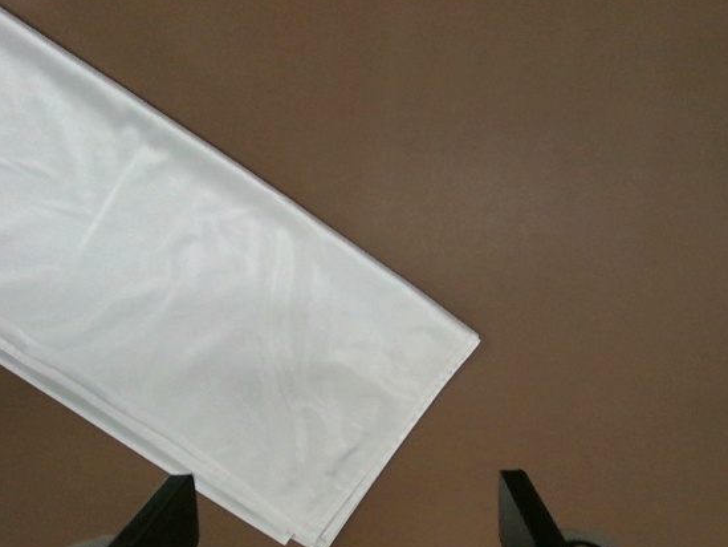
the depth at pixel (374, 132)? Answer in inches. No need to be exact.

23 inches

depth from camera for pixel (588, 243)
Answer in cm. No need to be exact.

59 centimeters

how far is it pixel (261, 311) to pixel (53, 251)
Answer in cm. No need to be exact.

26 centimeters

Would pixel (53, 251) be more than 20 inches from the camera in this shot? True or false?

true

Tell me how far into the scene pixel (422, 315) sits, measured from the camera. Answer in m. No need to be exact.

0.60 meters

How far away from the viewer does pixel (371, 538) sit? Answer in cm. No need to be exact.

62 centimeters

